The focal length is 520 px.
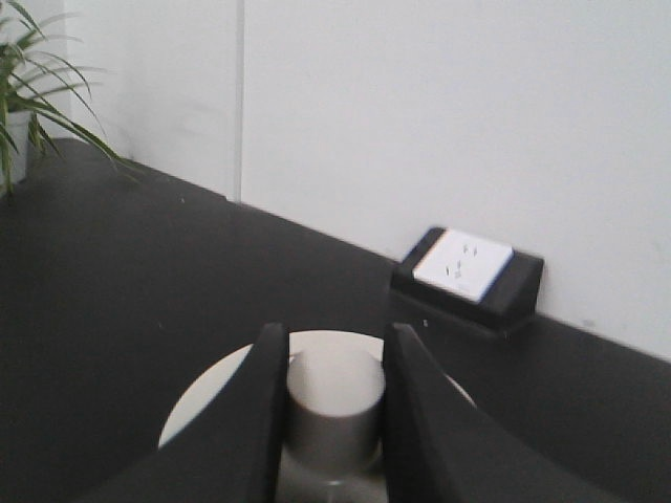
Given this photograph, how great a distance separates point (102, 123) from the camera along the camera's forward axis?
49.84 inches

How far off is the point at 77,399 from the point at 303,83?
55.3 centimetres

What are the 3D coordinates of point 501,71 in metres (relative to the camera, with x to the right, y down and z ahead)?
(0.186, -0.182, 0.575)

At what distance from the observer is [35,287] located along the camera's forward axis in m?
0.57

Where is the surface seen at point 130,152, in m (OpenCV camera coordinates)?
(-0.480, -0.194, 1.210)

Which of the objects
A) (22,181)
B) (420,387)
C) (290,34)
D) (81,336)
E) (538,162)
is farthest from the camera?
(22,181)

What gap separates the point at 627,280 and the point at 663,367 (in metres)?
0.09

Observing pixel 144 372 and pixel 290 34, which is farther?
pixel 290 34

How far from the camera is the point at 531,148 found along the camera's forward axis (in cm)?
56.8

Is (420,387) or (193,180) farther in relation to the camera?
(193,180)

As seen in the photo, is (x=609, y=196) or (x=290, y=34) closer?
(x=609, y=196)

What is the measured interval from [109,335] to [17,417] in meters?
0.12

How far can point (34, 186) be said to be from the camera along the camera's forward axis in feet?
3.10

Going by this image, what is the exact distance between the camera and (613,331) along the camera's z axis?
543 millimetres

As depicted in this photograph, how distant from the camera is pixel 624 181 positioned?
510 mm

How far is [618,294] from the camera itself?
0.53 meters

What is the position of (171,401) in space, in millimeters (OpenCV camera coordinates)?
(-128, 130, 402)

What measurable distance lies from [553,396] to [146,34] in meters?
1.01

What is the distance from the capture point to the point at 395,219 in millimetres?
716

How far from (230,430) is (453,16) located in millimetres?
618

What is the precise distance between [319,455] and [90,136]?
1.07 m

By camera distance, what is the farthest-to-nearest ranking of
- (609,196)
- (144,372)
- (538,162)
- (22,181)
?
(22,181)
(538,162)
(609,196)
(144,372)

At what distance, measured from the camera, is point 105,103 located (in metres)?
1.24
